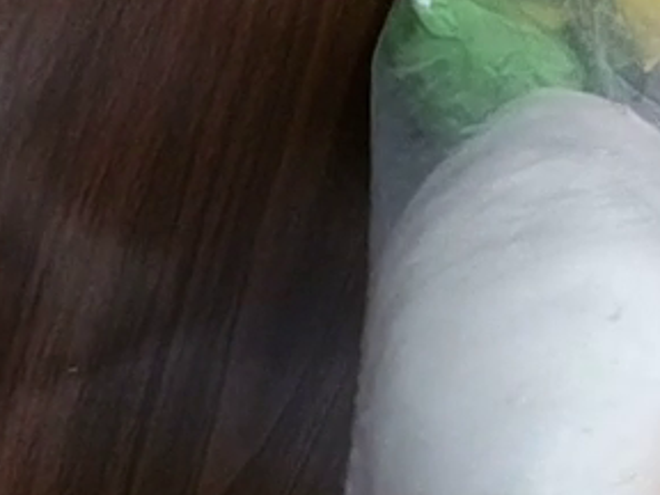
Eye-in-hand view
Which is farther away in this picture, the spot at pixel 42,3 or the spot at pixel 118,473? The spot at pixel 118,473
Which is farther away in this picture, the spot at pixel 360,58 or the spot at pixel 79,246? The spot at pixel 360,58
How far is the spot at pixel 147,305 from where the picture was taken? 20 centimetres
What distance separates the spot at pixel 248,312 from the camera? 22 centimetres
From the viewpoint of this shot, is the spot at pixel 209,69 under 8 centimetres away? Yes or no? No
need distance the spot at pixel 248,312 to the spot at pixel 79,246 5 centimetres
